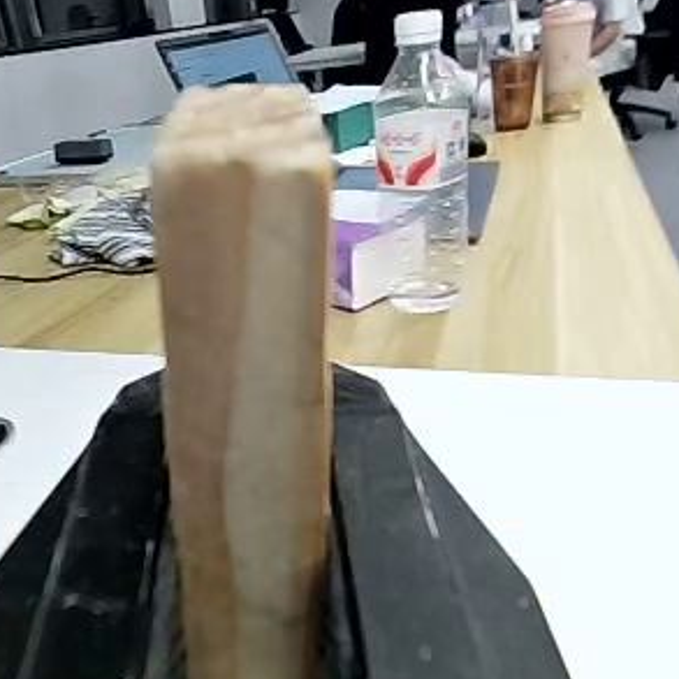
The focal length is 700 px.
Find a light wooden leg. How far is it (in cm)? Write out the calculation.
Pixel: (251, 524)
Edges: (170, 488), (327, 488)
Size in pixels = 327 − 170 = 157 px
Physical size ≈ 1.4 cm
Depth = focal length × physical size ÷ size in pixels = 700 × 1.4 ÷ 157 = 6.2 cm
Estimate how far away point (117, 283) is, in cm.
75.4
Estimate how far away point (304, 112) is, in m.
0.06
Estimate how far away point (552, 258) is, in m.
0.66
